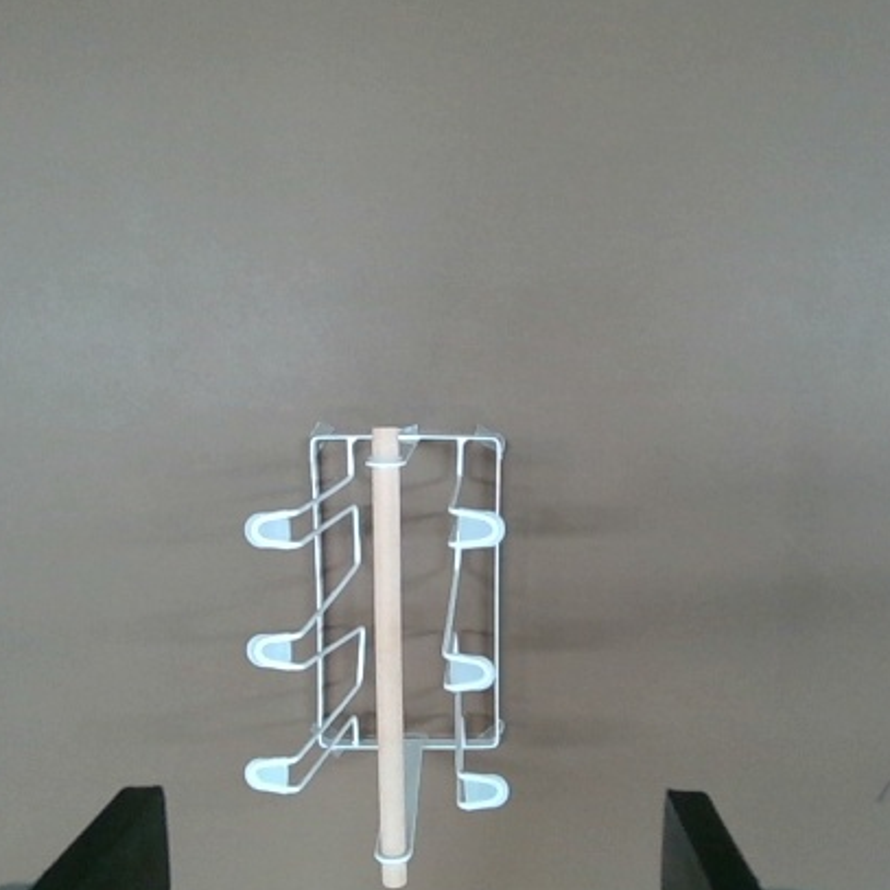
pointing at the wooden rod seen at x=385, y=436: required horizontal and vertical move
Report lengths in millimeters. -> left 31 / up 81
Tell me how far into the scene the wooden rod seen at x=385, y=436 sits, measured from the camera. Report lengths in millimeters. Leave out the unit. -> 422
